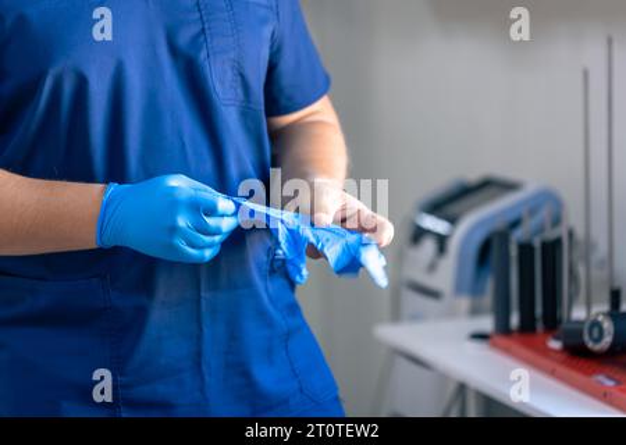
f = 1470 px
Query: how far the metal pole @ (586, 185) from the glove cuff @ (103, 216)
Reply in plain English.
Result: The 3D distance between the metal pole @ (586, 185) and the glove cuff @ (103, 216) comes to 0.87 meters.
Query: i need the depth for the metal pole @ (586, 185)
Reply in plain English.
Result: The depth at the metal pole @ (586, 185) is 2.36 meters.
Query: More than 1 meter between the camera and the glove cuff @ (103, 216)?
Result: Yes
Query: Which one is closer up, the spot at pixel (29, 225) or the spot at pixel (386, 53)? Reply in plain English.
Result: Of the spot at pixel (29, 225) and the spot at pixel (386, 53), the one in front from the camera's view is the spot at pixel (29, 225).
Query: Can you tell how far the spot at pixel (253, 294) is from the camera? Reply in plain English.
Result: The z-distance from the camera to the spot at pixel (253, 294) is 2.00 meters.
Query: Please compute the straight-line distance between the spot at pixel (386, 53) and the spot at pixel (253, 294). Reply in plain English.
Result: The distance from the spot at pixel (386, 53) to the spot at pixel (253, 294) is 1.52 meters.
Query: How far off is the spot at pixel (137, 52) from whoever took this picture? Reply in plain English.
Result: The depth at the spot at pixel (137, 52) is 1.91 meters.
